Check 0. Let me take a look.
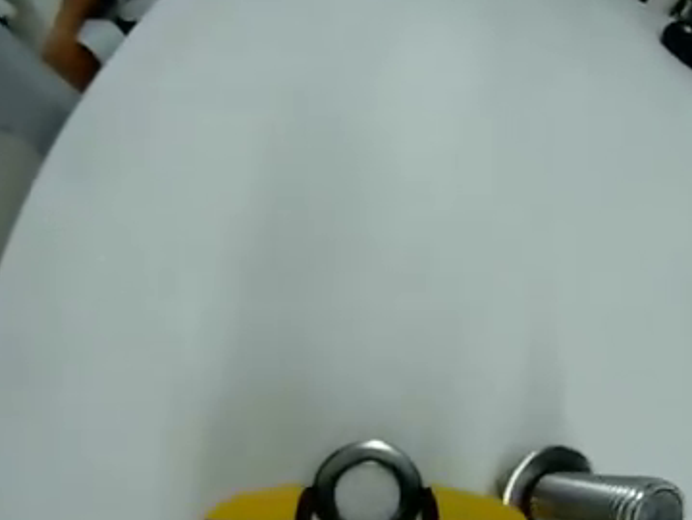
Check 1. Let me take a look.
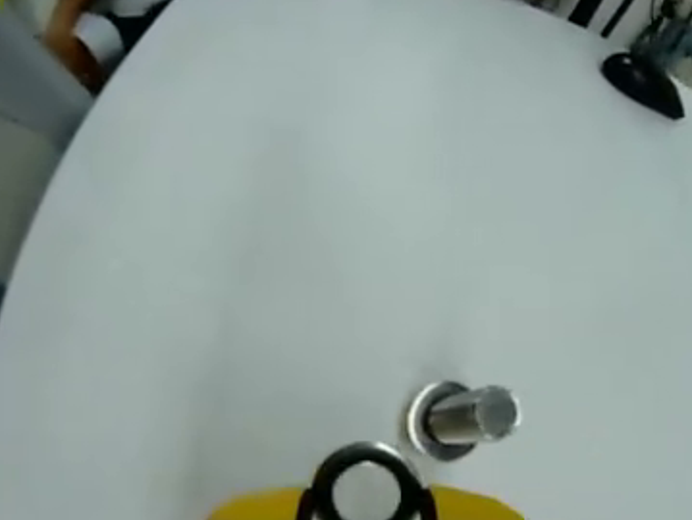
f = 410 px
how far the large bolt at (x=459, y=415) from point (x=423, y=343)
66 millimetres.
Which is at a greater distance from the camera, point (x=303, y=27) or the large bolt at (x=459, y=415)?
Point (x=303, y=27).
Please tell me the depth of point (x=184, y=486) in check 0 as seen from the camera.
116 millimetres.
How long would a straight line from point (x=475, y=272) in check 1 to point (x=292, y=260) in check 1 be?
97 millimetres.
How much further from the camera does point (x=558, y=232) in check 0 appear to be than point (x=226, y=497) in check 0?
40 millimetres.
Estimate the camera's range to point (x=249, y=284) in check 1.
200 millimetres.
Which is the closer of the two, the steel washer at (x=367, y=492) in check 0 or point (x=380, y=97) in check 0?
The steel washer at (x=367, y=492) in check 0.
